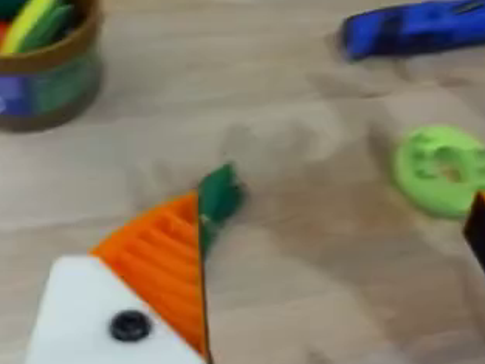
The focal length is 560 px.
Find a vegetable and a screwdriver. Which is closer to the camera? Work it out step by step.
Vegetable: at (217, 195), depth ~ 42.9 cm
Screwdriver: at (436, 24), depth ~ 55.0 cm
Depths: 42.9 < 55.0
Closer: vegetable
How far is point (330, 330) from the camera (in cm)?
41.4
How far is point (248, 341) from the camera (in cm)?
40.2
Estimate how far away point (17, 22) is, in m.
0.418
